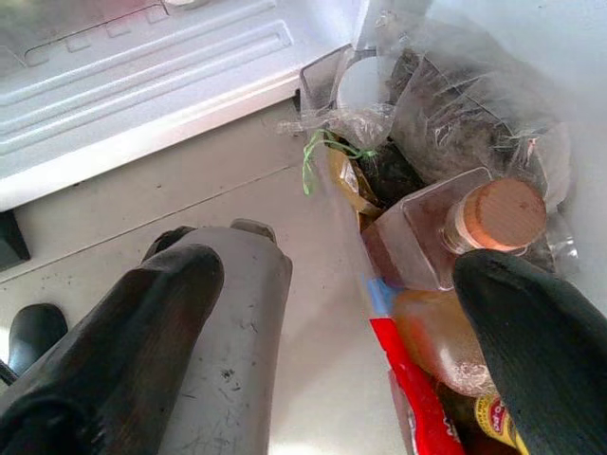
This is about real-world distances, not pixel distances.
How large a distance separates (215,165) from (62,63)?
0.207 metres

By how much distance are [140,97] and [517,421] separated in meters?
0.439

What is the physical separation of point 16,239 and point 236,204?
1.013 ft

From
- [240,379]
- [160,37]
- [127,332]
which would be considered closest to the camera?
[127,332]

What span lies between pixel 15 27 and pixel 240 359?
470 mm

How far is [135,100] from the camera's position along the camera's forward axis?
41.4 cm

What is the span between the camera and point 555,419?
2.56 inches

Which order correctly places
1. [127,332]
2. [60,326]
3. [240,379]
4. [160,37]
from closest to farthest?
1. [127,332]
2. [240,379]
3. [160,37]
4. [60,326]

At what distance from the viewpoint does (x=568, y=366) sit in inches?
2.44

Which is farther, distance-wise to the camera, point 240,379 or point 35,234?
point 35,234

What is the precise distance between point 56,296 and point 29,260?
0.065m

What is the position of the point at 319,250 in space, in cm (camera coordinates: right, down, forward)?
(2.2, 4.0, 55.2)

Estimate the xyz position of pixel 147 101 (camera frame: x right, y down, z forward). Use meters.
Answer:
(-0.170, -0.132, 0.416)

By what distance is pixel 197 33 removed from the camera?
15.97 inches

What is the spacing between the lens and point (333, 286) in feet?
1.806

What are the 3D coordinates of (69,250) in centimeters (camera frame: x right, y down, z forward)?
(-34.4, 4.1, 56.2)

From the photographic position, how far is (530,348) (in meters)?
0.070

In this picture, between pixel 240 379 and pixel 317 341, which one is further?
pixel 317 341

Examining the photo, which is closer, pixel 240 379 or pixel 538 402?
pixel 538 402

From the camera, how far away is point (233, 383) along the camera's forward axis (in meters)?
0.106

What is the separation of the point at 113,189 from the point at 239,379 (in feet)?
1.647

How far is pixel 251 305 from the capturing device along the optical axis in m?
0.134

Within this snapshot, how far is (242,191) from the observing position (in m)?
0.543
